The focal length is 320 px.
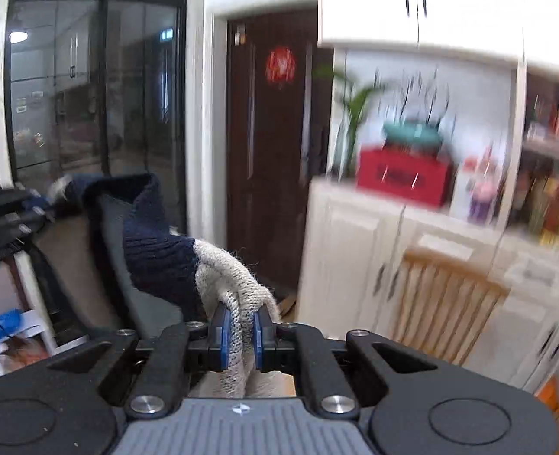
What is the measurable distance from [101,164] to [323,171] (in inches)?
63.05

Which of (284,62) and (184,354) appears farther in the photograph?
(284,62)

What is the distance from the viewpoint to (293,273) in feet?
7.44

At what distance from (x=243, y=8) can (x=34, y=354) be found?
258.0 cm

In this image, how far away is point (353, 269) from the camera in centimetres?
144.2

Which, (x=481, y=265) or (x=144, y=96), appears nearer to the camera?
(x=481, y=265)

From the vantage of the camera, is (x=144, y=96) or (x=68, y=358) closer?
(x=68, y=358)

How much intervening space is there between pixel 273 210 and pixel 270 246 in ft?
0.89

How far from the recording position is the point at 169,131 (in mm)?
2464

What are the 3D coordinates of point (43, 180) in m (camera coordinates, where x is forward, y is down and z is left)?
(1.775, -0.344, 1.605)

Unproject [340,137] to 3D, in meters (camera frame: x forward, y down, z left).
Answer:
(1.512, -0.436, -0.302)

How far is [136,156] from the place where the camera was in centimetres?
233.8

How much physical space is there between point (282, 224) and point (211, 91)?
1088 millimetres

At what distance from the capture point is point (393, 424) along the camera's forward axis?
4.9cm

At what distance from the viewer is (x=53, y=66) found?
5.232 feet

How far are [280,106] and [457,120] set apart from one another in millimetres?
1142

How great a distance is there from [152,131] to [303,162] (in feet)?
4.15

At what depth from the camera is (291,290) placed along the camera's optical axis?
2.30 metres

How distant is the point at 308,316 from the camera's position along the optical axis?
166.2 centimetres

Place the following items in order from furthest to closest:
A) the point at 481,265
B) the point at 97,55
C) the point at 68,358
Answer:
the point at 97,55 → the point at 481,265 → the point at 68,358

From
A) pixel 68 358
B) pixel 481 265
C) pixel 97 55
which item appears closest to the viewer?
pixel 68 358

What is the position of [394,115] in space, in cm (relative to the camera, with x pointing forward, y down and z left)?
(136.3, -51.3, -53.6)

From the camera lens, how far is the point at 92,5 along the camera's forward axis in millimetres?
1622
